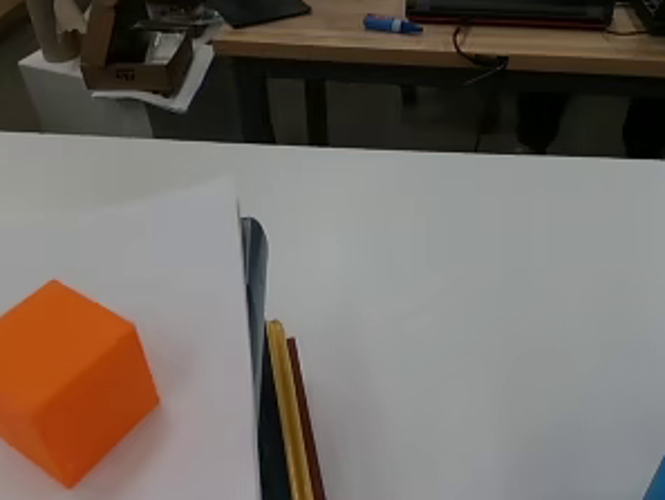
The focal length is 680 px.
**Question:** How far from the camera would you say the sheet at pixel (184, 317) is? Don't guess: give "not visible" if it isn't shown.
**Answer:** About 32.8 centimeters.

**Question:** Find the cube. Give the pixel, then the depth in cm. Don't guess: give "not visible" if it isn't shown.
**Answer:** (61, 377), 24.8 centimeters

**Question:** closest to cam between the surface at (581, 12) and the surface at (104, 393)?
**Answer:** The surface at (104, 393).

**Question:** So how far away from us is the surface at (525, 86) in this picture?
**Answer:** About 119.2 centimeters.

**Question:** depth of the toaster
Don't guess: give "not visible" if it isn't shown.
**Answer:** not visible

